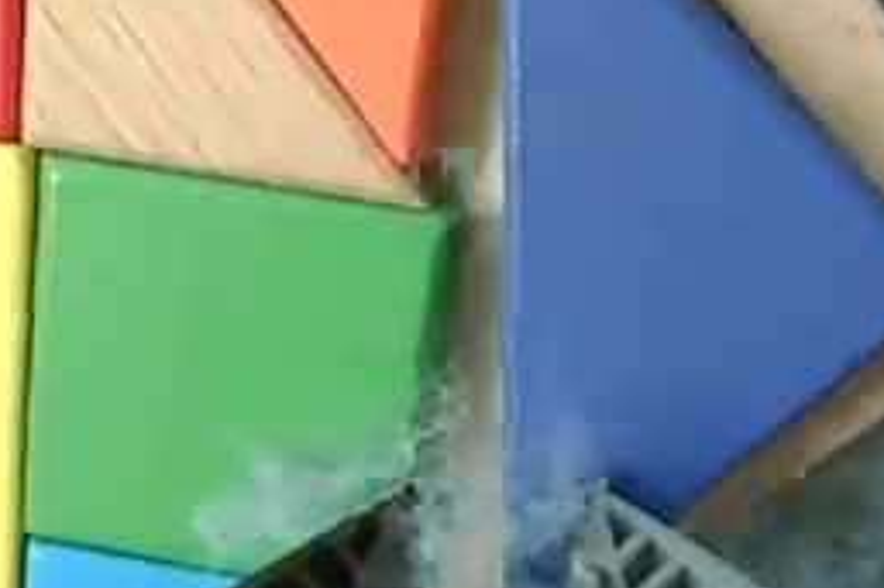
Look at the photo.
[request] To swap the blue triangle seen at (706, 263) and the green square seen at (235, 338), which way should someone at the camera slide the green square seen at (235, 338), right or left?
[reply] right
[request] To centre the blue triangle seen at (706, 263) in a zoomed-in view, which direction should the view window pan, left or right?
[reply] right
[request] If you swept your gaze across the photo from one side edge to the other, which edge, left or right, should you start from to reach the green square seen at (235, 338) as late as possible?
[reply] right
